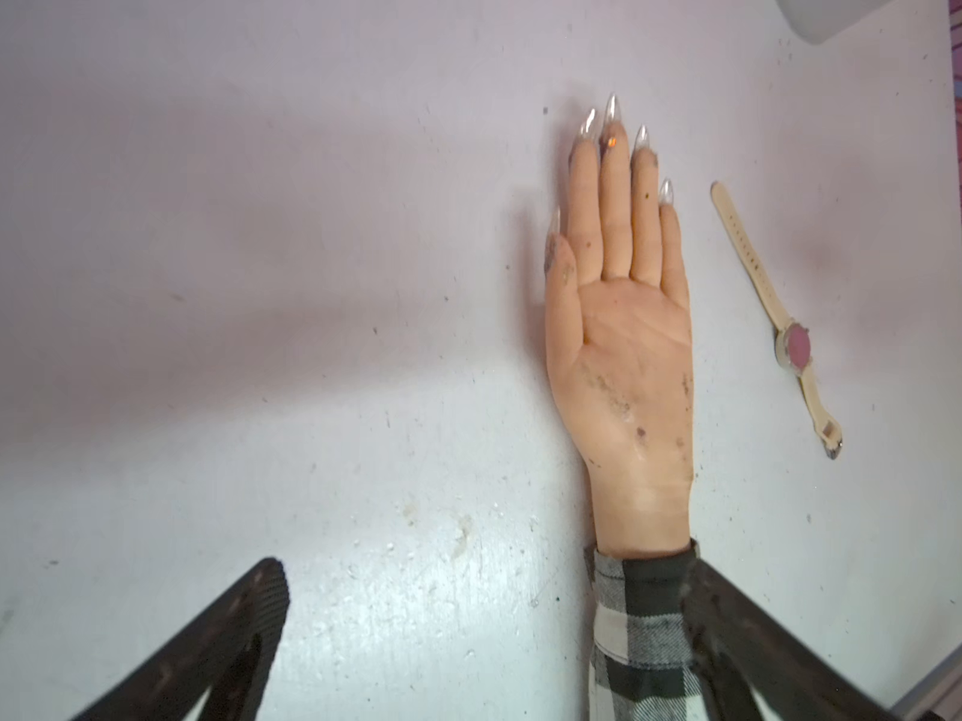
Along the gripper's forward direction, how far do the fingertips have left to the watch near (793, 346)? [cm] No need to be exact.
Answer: 20 cm.
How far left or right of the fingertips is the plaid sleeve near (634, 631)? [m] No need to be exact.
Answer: Right 0.07 m.
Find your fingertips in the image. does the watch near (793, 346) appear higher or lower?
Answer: Higher.
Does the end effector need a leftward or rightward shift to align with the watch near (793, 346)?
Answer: Right.
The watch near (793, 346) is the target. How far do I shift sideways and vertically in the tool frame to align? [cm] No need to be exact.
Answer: Right 23 cm and down 4 cm.
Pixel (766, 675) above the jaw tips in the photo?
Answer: No.
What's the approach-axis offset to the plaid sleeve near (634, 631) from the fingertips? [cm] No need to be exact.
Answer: 5 cm.
